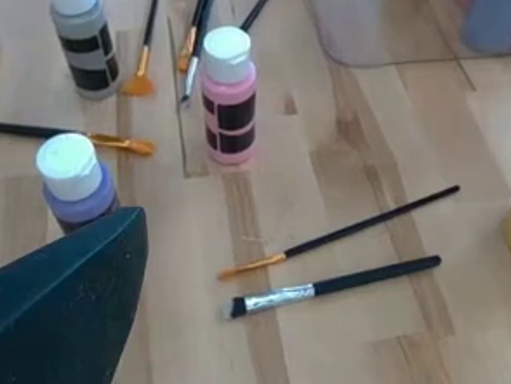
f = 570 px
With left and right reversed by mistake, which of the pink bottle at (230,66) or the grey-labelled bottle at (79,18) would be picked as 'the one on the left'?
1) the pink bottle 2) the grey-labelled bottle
1
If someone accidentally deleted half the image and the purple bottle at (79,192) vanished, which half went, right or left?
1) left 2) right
1
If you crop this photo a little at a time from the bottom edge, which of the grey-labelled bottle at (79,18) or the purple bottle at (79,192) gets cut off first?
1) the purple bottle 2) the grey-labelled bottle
1
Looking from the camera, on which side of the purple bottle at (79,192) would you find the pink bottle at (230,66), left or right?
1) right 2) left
1
